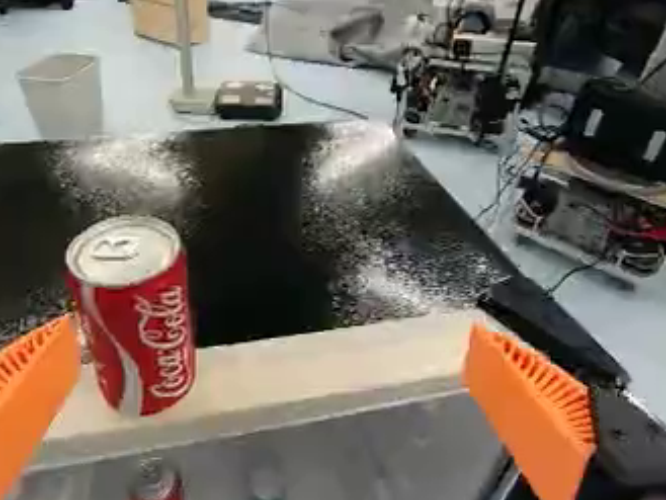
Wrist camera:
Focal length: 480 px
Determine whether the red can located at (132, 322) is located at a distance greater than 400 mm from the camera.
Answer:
nope
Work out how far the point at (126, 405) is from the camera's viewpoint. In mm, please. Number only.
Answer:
271
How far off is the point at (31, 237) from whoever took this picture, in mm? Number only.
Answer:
398
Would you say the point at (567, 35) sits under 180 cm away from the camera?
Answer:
nope
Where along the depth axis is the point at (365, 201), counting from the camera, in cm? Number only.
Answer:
47.7
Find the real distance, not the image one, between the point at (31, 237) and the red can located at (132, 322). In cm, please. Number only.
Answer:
23.7
